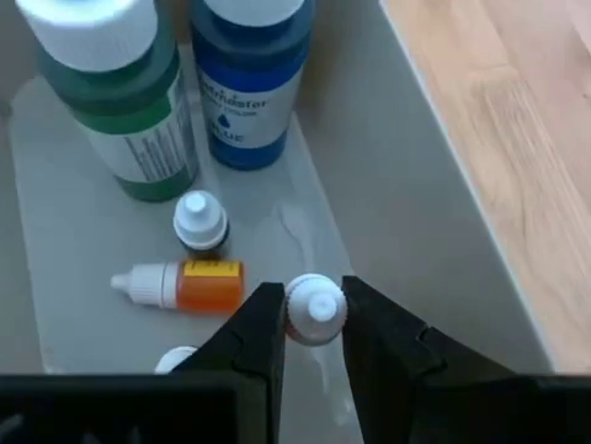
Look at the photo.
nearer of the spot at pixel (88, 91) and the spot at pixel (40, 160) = the spot at pixel (88, 91)
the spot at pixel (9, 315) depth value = 13.2 centimeters
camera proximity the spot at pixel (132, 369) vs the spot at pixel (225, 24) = the spot at pixel (225, 24)
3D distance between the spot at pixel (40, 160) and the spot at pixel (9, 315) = 6.4 centimeters
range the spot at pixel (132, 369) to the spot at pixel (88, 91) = 10.0 centimeters
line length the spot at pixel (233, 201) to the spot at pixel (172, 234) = 2.8 centimeters
